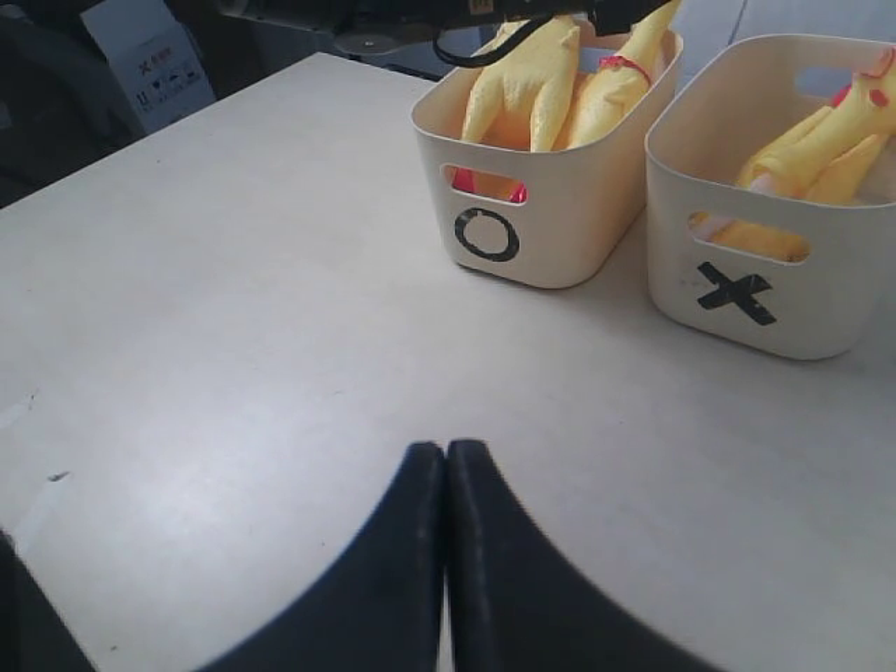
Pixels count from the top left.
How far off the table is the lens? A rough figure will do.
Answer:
approx. 400 mm
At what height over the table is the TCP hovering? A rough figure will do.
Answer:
approx. 297 mm
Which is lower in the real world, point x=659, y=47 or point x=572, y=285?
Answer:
point x=572, y=285
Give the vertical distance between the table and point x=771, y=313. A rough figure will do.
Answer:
approx. 45 mm
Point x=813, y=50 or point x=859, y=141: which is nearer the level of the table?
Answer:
point x=859, y=141
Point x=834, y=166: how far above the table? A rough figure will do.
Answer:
approx. 85 mm
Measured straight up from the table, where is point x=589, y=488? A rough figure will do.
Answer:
approx. 0 mm
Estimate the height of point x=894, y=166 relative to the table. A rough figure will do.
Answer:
approx. 81 mm
